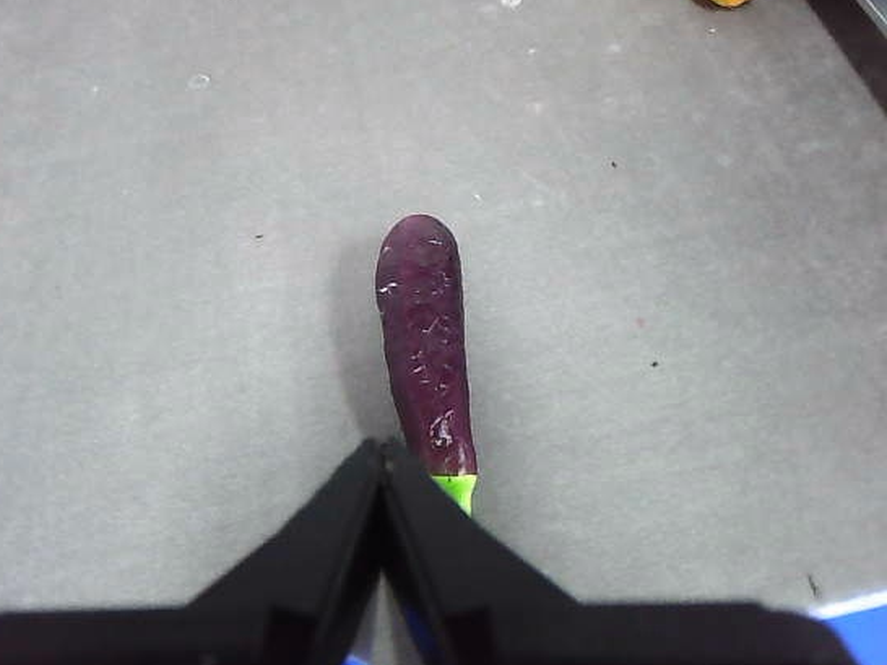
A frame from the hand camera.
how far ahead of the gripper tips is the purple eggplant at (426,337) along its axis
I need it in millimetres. 207 mm
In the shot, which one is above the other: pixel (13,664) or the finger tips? the finger tips
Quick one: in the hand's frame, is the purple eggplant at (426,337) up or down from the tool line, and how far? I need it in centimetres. down by 5.8 cm
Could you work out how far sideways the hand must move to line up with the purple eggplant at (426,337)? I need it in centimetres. right by 2.1 cm
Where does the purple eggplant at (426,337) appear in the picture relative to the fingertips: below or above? above
